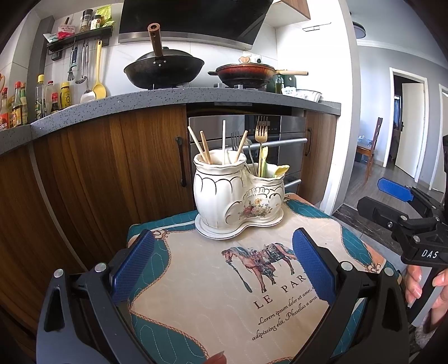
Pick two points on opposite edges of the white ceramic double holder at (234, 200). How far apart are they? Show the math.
Real size ≈ 16.2 cm
Edges: (193, 194), (284, 194)
Size in the image = 284 − 193 = 91 px
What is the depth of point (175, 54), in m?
0.50
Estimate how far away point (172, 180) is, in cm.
49.8
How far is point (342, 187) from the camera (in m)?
1.09
